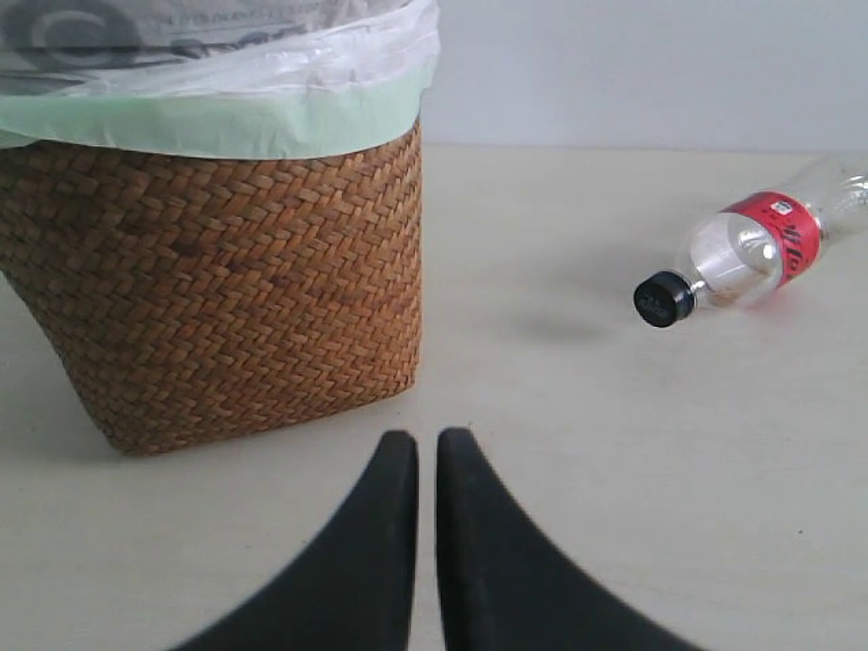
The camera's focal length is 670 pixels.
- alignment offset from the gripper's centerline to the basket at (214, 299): left 9 cm; down 3 cm
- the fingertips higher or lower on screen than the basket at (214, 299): lower
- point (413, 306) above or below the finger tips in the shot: above
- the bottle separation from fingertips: 35 cm
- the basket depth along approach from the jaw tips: 16 cm
